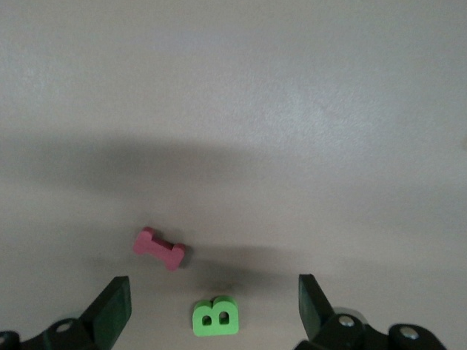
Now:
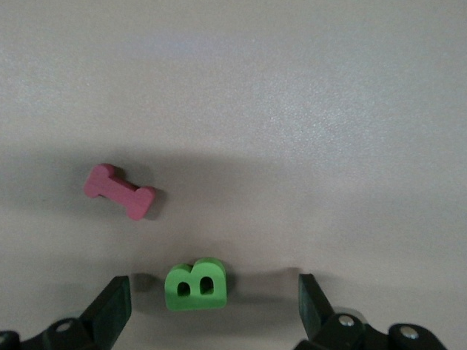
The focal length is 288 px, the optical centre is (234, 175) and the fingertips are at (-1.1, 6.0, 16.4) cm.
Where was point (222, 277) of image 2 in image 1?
[235, 310]
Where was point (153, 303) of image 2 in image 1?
[183, 329]
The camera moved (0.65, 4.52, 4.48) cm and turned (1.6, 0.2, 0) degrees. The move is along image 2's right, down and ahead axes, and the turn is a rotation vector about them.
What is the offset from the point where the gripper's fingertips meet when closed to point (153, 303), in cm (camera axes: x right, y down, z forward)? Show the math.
Same point in image 1: (183, 329)
Lens distortion: small
Without the rotation = (183, 329) rotated by (-1.6, -0.2, 0) degrees = (181, 340)
Disparity in y = 340 - 303 = 37 px
Pixels from centre = 340 - 175 = 165 px
Depth = (focal length * move down - pixels from centre * move ahead) / disparity = (288 * 4.52 - 165 * 4.48) / 37 = (1301.76 - 739.2) / 37 = 562.56 / 37 = 15.2 cm
Right of the camera = (x - centre x) * depth / focal length = (153 - 234) * 15.2 / 288 = -4.3 cm
Down from the camera = (y - centre y) * depth / focal length = (303 - 175) * 15.2 / 288 = 6.8 cm
From the fingertips = (right, down, depth) - fingertips = (-4.3, 6.8, 15.2) - (-1.1, 6.0, 16.4) = (-3.2, 0.8, -1.2) cm
Would the fingertips close on that exact spot? maybe
